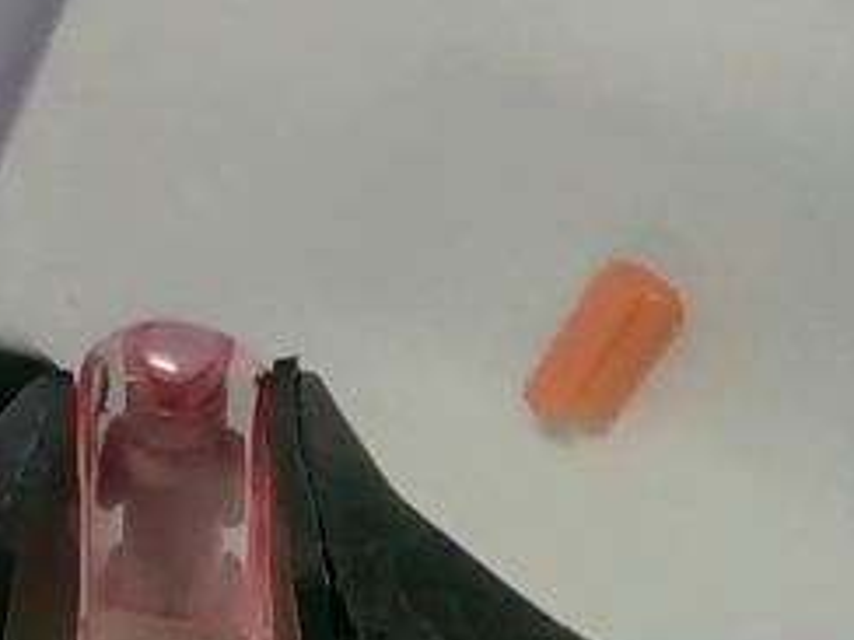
Planning a pinch grasp: is the orange highlighter located at (x=628, y=316) narrower than the 5 centimetres finger gap? (yes/no)
Answer:
yes
The orange highlighter located at (x=628, y=316): how long?
Answer:
I'd say 4.4 centimetres.
Compare the depth of the orange highlighter located at (x=628, y=316) and the pink highlighter located at (x=169, y=431). Which is farther?
Answer:
It's the orange highlighter.
In the actual world, the orange highlighter located at (x=628, y=316) is how far from the pink highlighter located at (x=169, y=431)?
Answer:
It's about 21.9 centimetres.
